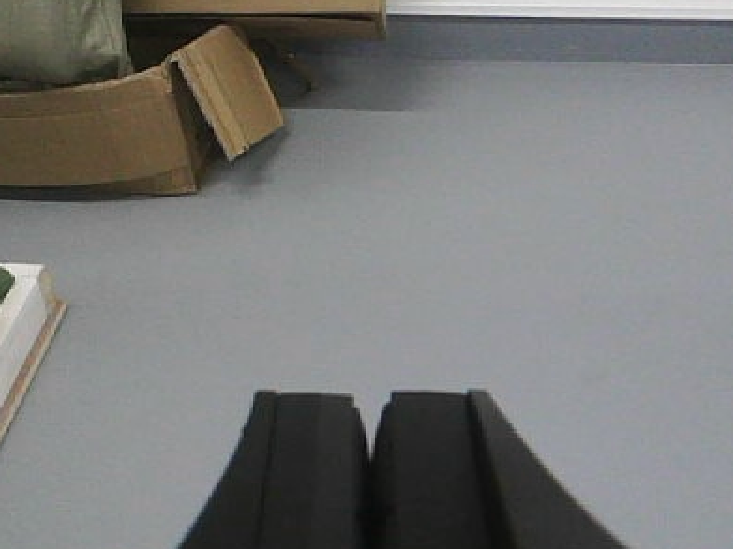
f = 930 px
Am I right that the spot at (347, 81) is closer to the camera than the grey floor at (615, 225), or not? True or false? False
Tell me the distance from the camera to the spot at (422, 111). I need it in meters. 1.94 m
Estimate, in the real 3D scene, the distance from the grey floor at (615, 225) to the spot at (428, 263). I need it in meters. 0.35 m
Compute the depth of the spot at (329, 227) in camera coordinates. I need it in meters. 1.64 m
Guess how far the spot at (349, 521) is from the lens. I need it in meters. 0.10 m
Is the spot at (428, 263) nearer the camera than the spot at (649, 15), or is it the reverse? The spot at (428, 263)
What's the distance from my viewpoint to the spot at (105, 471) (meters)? 1.25 m
